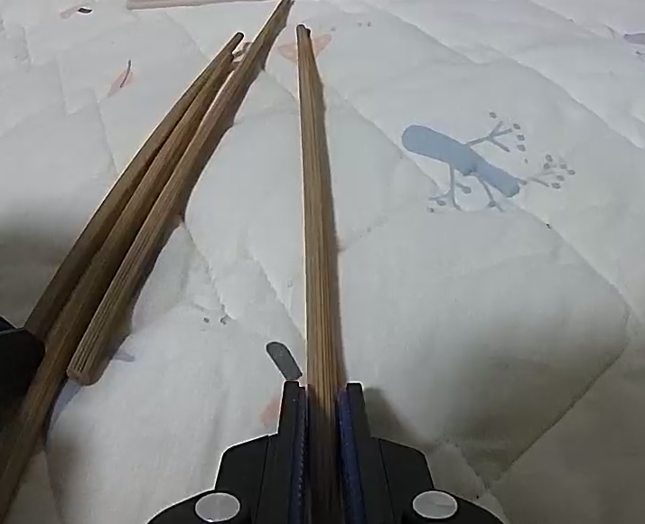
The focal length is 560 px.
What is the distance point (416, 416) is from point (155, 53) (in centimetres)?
23.3

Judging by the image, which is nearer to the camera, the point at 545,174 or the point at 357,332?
the point at 357,332

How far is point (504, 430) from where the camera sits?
0.118 meters

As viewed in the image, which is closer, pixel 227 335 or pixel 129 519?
pixel 129 519

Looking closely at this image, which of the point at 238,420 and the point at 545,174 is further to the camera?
the point at 545,174

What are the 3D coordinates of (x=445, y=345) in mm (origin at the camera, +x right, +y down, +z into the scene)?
(31, 21, 135)

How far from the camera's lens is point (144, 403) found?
13.3cm

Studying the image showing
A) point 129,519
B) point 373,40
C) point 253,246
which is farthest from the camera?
point 373,40

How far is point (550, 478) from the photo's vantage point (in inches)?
4.28

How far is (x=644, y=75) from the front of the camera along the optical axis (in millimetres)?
208

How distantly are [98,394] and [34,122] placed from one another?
0.556ft

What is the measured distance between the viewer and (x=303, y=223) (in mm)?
170

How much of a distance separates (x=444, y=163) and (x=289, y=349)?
84mm

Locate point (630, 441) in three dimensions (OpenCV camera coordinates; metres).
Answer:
(0.071, 0.041, 0.110)

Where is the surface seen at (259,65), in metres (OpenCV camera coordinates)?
(-0.028, -0.089, 0.240)

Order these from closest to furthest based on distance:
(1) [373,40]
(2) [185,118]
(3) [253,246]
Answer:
(3) [253,246]
(2) [185,118]
(1) [373,40]

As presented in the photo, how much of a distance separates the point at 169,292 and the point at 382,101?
0.111 m

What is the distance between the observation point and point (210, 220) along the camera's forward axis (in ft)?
0.579

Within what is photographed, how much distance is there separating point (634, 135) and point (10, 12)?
0.429 m

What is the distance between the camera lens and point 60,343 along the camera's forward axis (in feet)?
0.472

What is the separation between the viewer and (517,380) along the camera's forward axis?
126 mm

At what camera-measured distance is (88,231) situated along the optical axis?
0.173m

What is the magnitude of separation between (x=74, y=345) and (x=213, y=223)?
0.192ft
